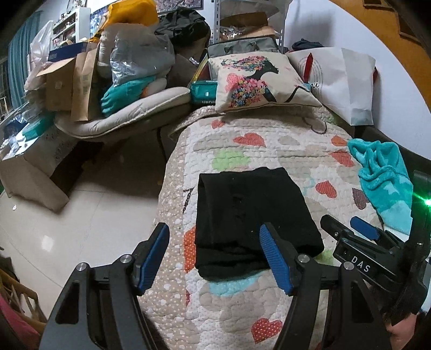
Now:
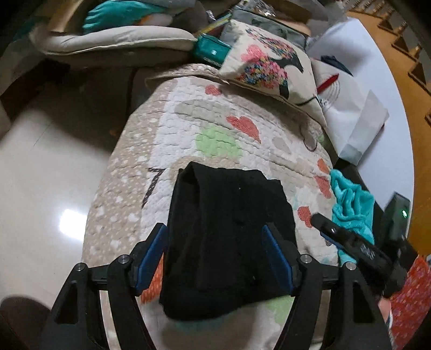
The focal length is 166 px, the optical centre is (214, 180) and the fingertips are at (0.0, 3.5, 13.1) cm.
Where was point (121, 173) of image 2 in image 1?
[168, 199]
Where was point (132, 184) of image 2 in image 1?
[175, 203]
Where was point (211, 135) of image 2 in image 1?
[223, 156]
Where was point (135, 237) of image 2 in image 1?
[181, 231]
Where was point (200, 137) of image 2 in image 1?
[215, 161]
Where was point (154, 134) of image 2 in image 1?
[183, 169]
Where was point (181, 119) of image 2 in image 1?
[199, 153]
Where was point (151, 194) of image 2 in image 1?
[187, 204]
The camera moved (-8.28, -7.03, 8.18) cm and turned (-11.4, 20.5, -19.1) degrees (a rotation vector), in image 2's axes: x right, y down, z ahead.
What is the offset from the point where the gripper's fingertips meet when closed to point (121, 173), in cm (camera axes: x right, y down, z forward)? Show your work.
Same point in image 1: (168, 199)
Lens distortion: large, but it has little effect on this depth
Corrected for the turn = (168, 199) rotated by (11.4, -20.5, 19.1) degrees = (95, 136)
Disparity in y = 136 - 173 = -37 px
Pixels from centre = 136 - 180 = -44 px
Depth = (focal length · move down - pixels from centre · move ahead) / disparity = (166 · (-7.03) - (-44) · 8.18) / (-37) = (-1166.98 - (-359.92)) / (-37) = -807.06 / (-37) = 21.8 cm
Right of the camera ≈ -13.7 cm
Down from the camera ≈ -1.1 cm
From the fingertips = (right, down, depth) - fingertips = (-13.7, -1.1, 21.8) - (0.0, 3.5, 13.1) = (-13.7, -4.6, 8.7) cm
Is that point where the fingertips would close? no
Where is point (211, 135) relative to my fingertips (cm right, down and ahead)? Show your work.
Same point in image 1: (223, 156)
Lens distortion: small
Corrected for the turn = (223, 156) rotated by (11.4, -20.5, 19.1) degrees = (176, 114)
Disparity in x = 176 - 211 = -35 px
Pixels from centre = 176 - 214 = -38 px
Depth = (focal length · move right - pixels from centre · move ahead) / disparity = (166 · (-8.28) - (-38) · 8.18) / (-35) = (-1374.48 - (-310.84)) / (-35) = -1063.64 / (-35) = 30.4 cm
Right of the camera ≈ -0.5 cm
Down from the camera ≈ -8.5 cm
From the fingertips = (right, down, depth) - fingertips = (-0.5, -8.5, 30.4) - (0.0, 3.5, 13.1) = (-0.5, -12.0, 17.3) cm
Is that point where the fingertips would close? no
